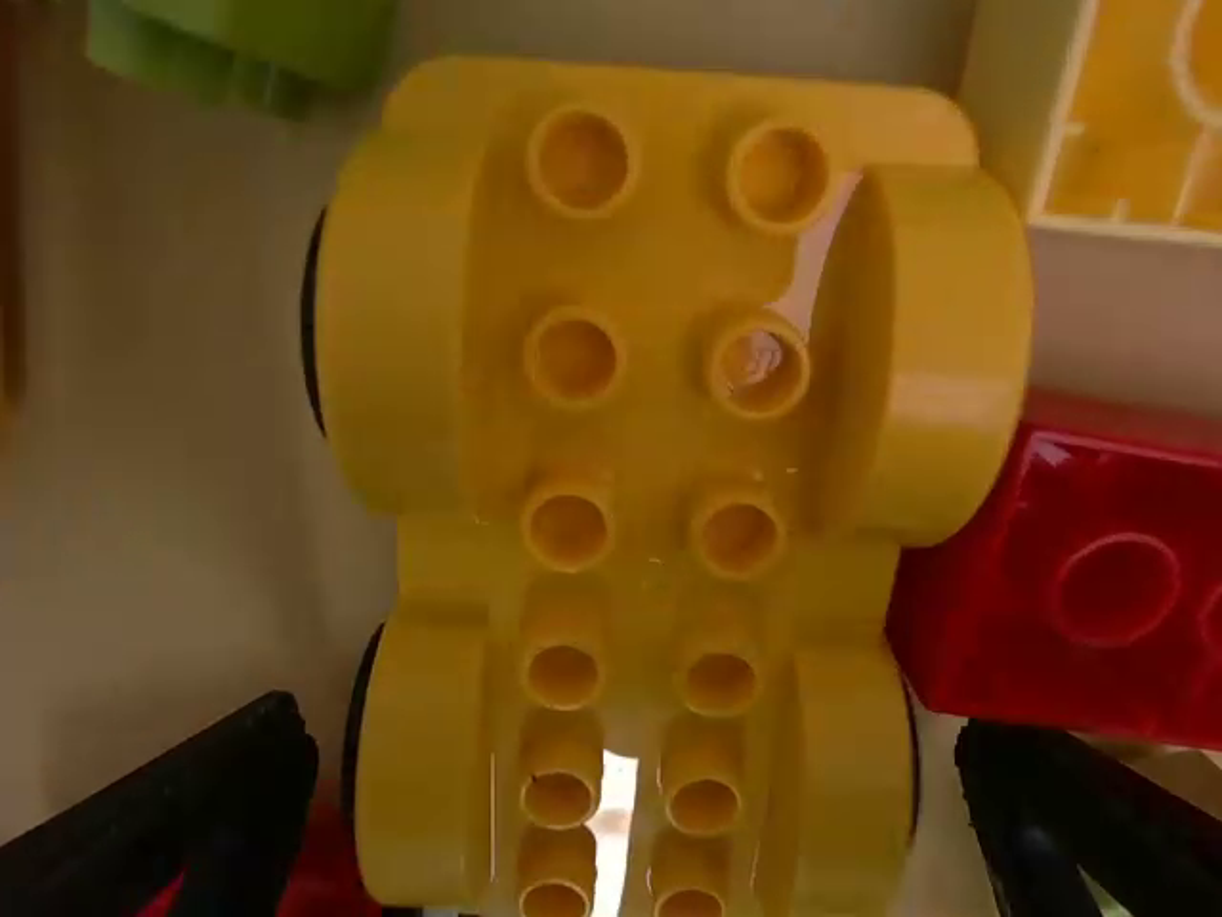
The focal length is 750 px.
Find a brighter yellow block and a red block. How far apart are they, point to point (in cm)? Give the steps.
Brighter yellow block: at (655, 495), depth ≈ 7.3 cm
Red block: at (1066, 612), depth ≈ 7.6 cm
Gap across the image ≈ 4.4 cm
Depth gap = 7.6 - 7.3 = 0.3 cm
Straight-line distance = √(gap across the image² + depth gap²) = √(4.4² + 0.3²) = 4.4 cm
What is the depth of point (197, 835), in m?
0.071
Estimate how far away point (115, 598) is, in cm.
10.2
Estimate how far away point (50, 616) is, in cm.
10.3
